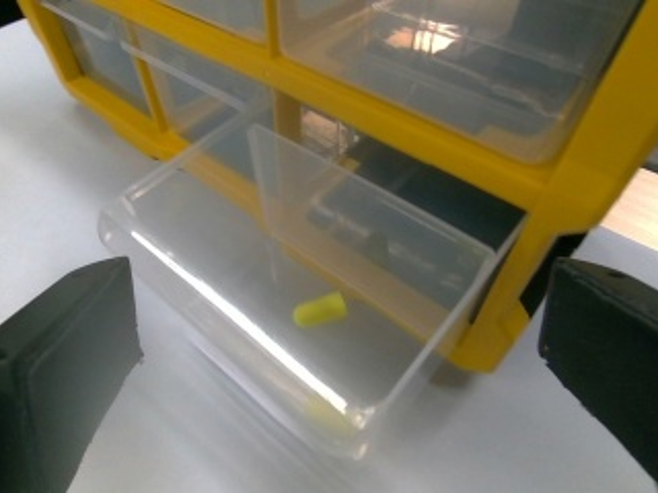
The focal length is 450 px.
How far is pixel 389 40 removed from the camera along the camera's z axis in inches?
6.06

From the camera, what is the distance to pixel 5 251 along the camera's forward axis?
0.27 meters

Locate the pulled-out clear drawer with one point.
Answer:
(274, 309)

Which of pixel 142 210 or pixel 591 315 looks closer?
pixel 591 315

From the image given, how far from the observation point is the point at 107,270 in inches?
3.22

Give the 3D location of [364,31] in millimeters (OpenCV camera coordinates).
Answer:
(12, -76, 159)

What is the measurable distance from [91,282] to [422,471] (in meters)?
0.17

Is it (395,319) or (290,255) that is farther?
(290,255)

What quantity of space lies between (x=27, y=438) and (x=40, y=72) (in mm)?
459

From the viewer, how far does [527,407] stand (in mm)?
213

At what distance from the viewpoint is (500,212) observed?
16.6cm

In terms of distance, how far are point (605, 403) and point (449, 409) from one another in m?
0.14

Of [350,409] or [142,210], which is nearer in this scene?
[350,409]

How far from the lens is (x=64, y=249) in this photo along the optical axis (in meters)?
0.27

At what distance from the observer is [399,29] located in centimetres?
15.1

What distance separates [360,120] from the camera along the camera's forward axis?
17.1 centimetres

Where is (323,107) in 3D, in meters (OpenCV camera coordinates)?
(-0.002, -0.056, 0.179)

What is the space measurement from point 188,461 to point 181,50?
0.20 meters
